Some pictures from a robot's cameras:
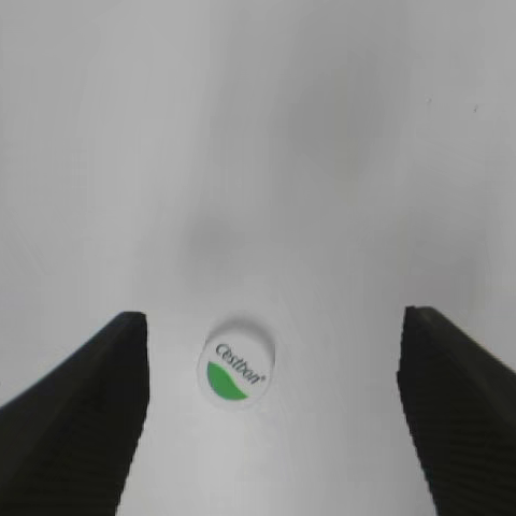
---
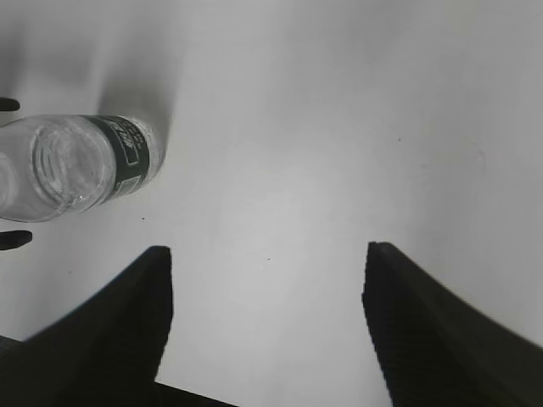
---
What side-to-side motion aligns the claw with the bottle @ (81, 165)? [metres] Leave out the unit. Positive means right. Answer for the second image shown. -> -0.095
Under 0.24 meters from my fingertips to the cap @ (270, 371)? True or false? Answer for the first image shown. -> true
